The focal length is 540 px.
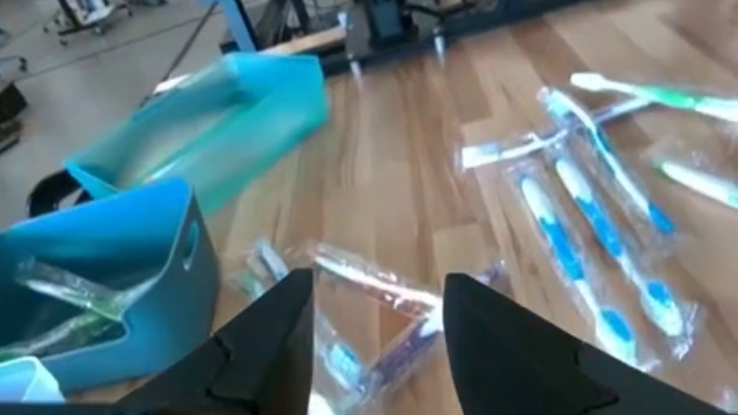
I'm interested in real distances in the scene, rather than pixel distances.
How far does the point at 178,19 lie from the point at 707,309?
5.375m

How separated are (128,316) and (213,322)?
0.278ft

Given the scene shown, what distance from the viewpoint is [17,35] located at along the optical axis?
17.380 ft

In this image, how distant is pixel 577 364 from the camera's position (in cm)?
7.0

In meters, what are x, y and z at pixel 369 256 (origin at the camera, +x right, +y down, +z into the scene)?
(0.000, 0.037, 0.408)

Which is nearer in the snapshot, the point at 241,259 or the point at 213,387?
the point at 213,387

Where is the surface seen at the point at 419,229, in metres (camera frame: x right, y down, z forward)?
(0.038, 0.017, 0.417)

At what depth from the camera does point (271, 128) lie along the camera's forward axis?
0.553m

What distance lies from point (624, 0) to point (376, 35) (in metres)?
0.287

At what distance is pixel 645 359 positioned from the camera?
0.929ft

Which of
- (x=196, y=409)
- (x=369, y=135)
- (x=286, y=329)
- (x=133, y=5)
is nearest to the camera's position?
(x=196, y=409)

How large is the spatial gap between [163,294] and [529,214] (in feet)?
0.848

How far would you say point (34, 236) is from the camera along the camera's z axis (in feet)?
1.442

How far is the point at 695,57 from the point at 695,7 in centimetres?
10.9

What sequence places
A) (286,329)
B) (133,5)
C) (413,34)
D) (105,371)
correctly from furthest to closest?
1. (133,5)
2. (413,34)
3. (105,371)
4. (286,329)

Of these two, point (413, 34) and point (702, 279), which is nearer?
point (702, 279)

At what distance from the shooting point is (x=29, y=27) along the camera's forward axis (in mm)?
5387

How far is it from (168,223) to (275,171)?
139mm

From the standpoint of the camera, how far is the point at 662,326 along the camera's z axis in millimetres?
290

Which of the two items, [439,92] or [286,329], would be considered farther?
[439,92]

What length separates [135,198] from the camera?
429 millimetres

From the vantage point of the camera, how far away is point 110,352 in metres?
0.338

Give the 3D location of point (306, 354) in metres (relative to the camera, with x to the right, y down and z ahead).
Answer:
(-0.010, 0.024, 0.089)
